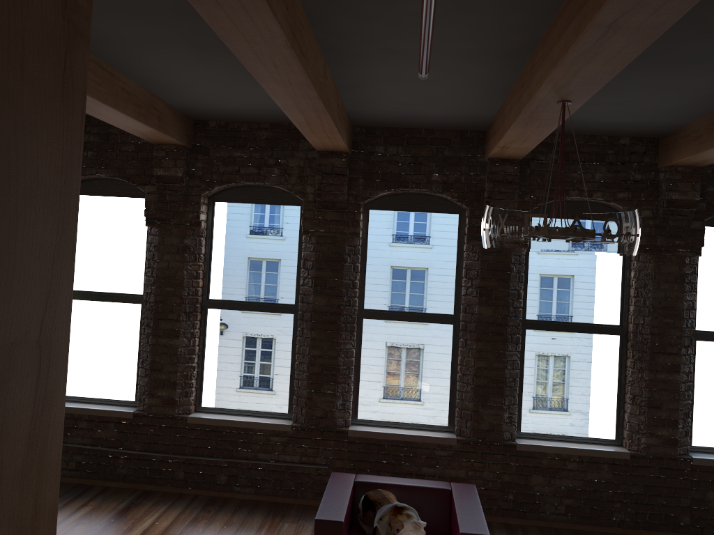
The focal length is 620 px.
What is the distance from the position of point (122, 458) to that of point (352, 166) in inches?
133

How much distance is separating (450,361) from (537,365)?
30.4 inches

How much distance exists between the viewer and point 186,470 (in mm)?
5595

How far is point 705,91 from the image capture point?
3.89 meters

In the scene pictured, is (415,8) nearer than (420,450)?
Yes

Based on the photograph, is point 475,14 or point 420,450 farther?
point 420,450

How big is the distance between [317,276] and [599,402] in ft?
9.01

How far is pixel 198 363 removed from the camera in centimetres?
578

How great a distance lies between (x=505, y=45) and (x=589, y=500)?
158 inches

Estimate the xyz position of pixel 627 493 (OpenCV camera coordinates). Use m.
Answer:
(2.30, 2.17, 5.26)

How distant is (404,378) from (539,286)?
4.84ft

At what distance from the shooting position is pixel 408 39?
327 cm

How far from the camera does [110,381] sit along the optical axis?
5857 millimetres

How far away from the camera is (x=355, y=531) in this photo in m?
4.25

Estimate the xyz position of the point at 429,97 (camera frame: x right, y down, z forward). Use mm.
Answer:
(519, -1012, 4403)

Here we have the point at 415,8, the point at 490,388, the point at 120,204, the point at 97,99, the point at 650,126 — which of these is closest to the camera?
the point at 415,8

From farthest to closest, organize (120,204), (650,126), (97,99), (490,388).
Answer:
(120,204) → (490,388) → (650,126) → (97,99)

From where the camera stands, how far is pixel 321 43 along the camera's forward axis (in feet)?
11.2

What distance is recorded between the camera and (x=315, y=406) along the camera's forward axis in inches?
217

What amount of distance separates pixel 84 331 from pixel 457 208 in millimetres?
3713

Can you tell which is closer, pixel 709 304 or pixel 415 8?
pixel 415 8

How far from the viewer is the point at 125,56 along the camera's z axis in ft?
12.6

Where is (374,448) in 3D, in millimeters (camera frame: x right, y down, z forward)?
(157, 1851, 5458)
